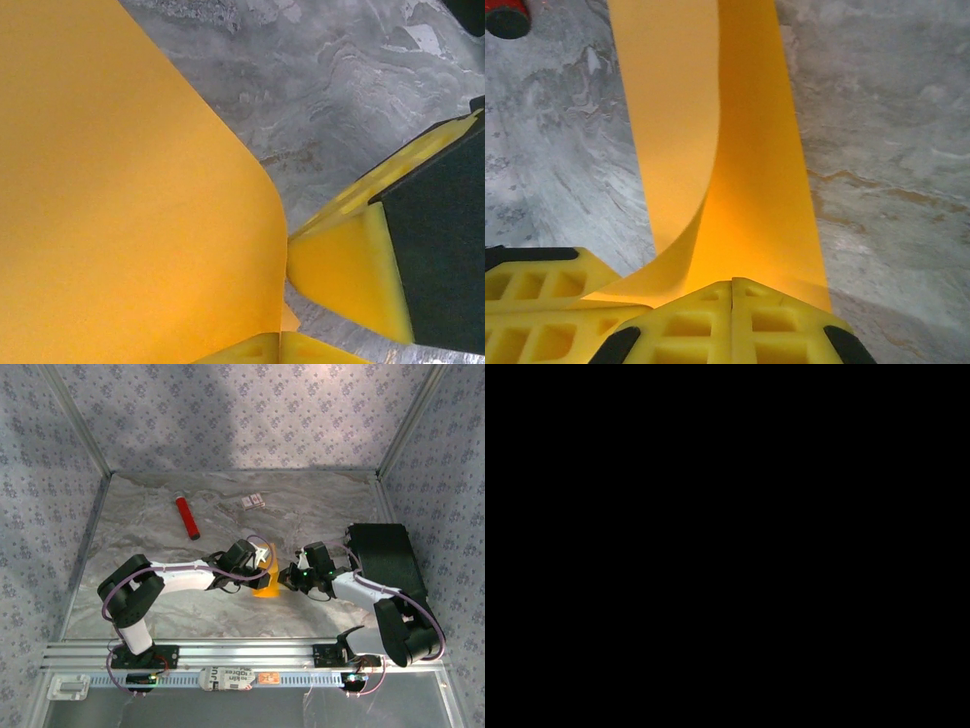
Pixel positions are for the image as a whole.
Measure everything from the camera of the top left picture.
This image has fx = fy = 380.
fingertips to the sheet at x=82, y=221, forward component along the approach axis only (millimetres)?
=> 36 millimetres
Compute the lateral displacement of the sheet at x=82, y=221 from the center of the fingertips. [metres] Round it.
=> left 0.06 metres
